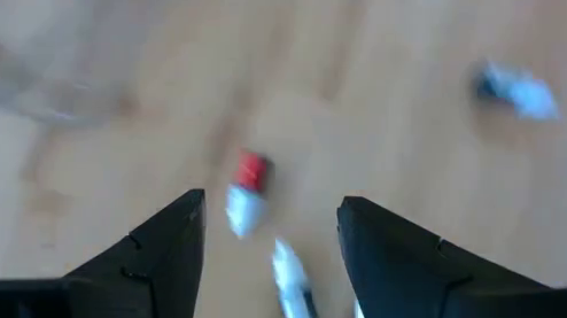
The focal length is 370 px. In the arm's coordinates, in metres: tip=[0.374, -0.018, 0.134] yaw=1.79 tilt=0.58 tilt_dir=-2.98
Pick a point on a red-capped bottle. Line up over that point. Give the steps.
Red-capped bottle: at (247, 193)
Spot straight below the gripper: (252, 218)
Offset right in the picture ≈ -0.003 m
Offset up in the picture ≈ 0.013 m
Picture right, in the arm's axes = (cos(yaw), sin(yaw)) = (cos(1.79), sin(1.79)) = (-0.217, 0.976)
Picture up, in the arm's axes = (-sin(yaw), cos(yaw)) = (-0.976, -0.217)
Move = offset right * picture right + offset up * picture up = -0.003 * (-0.217, 0.976) + 0.013 * (-0.976, -0.217) = (-0.012, -0.006) m
New position = tip + move = (0.374, -0.018) + (-0.012, -0.006) = (0.362, -0.024) m
Distance to move = sqrt((-0.012)^2 + (-0.006)^2) = 0.013 m
Lined up before moving (within 0.02 m)? 0.013 < 0.02, so yes
